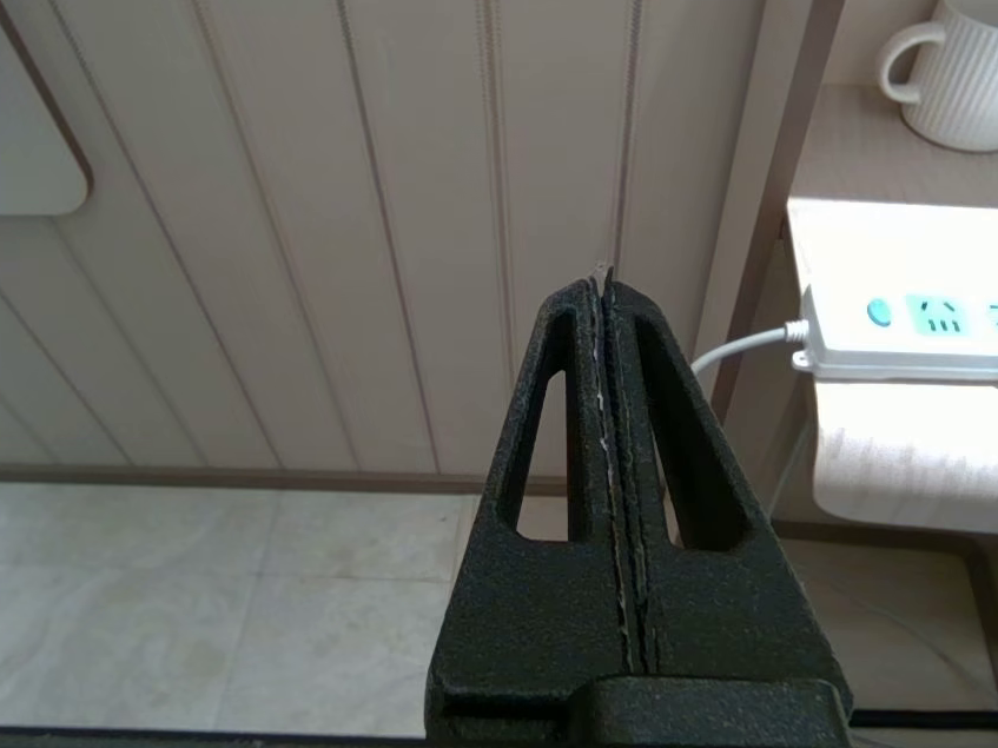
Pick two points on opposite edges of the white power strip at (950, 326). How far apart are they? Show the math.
Real span: about 5.1 cm
Endpoints: (949, 380), (952, 291)
Span in the image = sqrt((952 - 949)^2 + (380 - 291)^2) = 89 px
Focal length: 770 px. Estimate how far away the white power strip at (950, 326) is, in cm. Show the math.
Depth = focal length * real span / span in the image = 770 * 5.1 / 89 = 44.1 cm
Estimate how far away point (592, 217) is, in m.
0.791
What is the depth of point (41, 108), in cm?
73.0
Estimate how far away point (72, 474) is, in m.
1.288
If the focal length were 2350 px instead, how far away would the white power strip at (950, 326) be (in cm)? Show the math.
Depth = focal length * real span / span in the image = 2350 * 5.1 / 89 = 134.7 cm
